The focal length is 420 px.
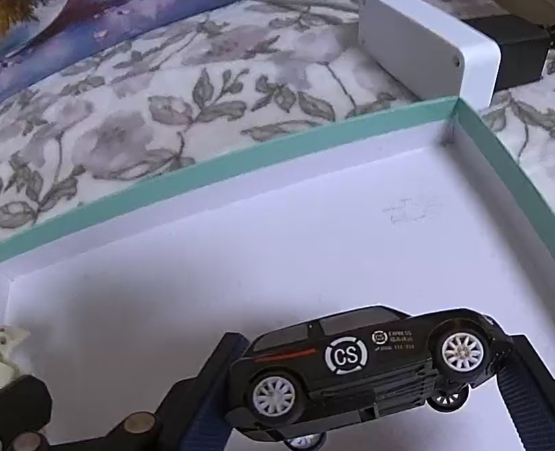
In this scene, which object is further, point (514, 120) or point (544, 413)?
point (514, 120)

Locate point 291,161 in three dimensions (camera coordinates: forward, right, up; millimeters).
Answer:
(211, 6, 32)

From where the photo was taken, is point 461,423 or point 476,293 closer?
point 461,423

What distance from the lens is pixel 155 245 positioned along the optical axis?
0.716 ft

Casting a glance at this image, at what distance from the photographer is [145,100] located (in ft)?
1.008

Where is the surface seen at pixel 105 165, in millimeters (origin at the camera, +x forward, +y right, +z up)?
(274, -120, 40)

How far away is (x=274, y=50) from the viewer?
1.020 feet

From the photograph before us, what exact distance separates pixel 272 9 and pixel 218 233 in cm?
25.5

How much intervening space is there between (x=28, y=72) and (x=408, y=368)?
1.568 ft

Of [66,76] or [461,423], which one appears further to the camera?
[66,76]

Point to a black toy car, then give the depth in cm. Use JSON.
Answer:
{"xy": [363, 371], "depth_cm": 8.9}

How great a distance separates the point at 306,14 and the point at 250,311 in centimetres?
27.8

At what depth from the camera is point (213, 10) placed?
390 mm

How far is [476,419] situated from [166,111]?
0.888 feet

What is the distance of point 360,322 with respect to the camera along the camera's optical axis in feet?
0.320

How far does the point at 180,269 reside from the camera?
20.6 cm

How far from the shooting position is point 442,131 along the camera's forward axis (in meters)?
0.211

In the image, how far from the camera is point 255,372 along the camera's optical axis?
0.301ft
